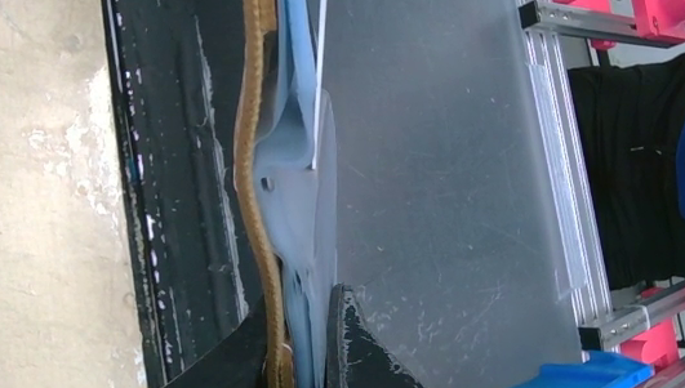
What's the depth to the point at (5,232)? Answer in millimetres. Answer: 355 millimetres
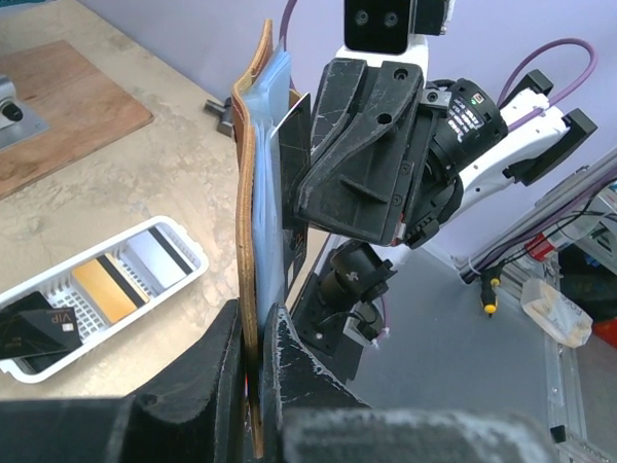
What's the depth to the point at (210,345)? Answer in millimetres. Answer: 99 millimetres
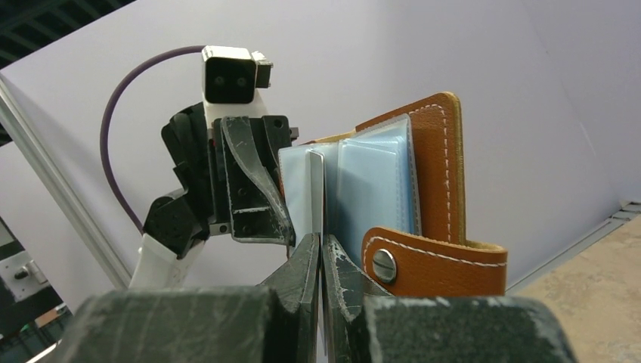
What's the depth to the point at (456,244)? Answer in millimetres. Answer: 96 millimetres
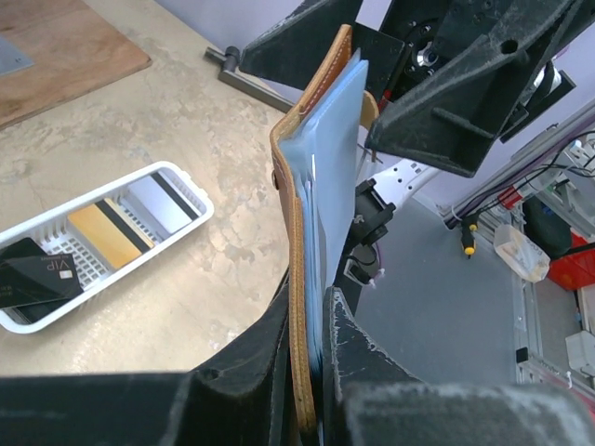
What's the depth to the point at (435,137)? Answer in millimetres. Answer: 191 millimetres
